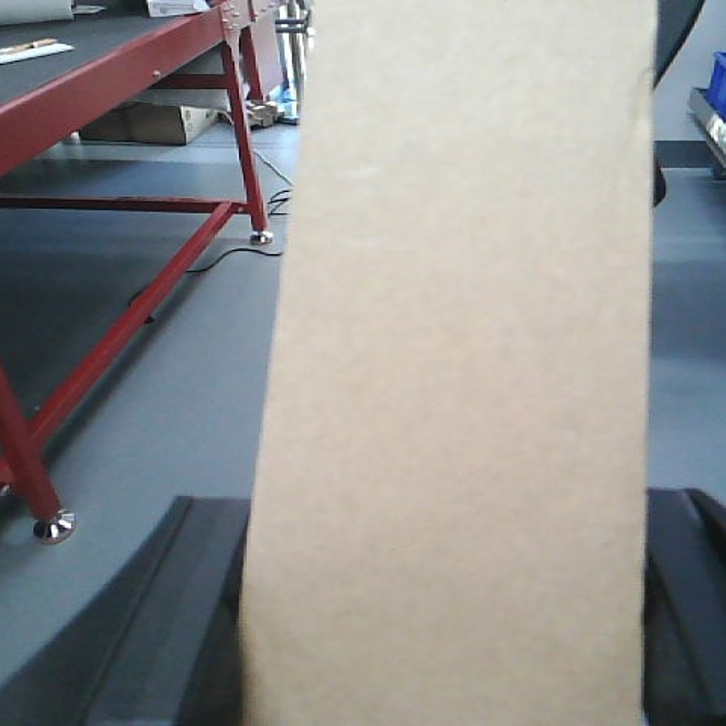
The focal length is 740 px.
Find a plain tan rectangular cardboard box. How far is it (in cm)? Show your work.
Position in the image: (459, 303)
Edge pixels: (270, 359), (647, 366)
Apparent span = sqrt((647 - 270)^2 + (366 - 359)^2) = 377 px
Actual span: about 4.4 cm
Distance from the camera = focal length * actual span / apparent span = 740 * 4.4 / 377 = 8.6 cm
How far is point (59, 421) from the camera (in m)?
1.614
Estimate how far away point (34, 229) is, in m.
2.691
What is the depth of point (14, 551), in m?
1.459
